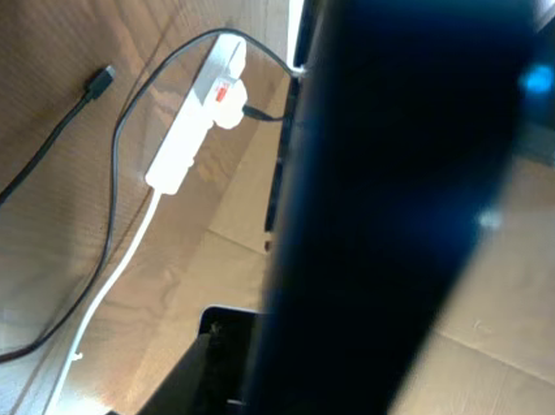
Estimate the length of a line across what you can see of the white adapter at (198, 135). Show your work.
Physical size ≈ 20.3 cm
Edges: (168, 193), (246, 46)
Size in pixels = sqrt((246 - 168)^2 + (193 - 46)^2) = 166 px
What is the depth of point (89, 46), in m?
0.287
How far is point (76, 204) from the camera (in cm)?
36.2
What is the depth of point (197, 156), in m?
0.625
